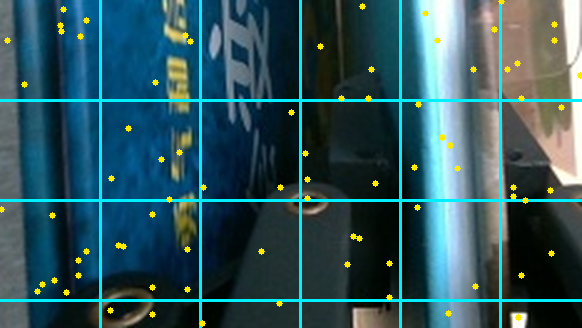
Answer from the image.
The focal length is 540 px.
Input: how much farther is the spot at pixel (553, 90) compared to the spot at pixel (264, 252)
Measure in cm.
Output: 20.5 centimetres more distance.
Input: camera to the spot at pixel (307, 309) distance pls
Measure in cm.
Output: I'd estimate 5.7 centimetres.
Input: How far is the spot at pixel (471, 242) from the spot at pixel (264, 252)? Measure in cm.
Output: About 2.7 centimetres apart.
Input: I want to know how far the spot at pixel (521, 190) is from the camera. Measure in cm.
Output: 7.8 centimetres or so.
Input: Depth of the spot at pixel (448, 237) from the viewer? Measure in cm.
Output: It's 6.9 centimetres away.
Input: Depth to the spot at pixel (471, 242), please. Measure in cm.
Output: It's about 6.9 centimetres away.
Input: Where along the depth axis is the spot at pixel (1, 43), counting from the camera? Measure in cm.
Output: Estimated at 88.0 centimetres.
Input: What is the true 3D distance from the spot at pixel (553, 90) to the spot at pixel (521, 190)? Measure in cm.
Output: Somewhere around 22.4 centimetres.
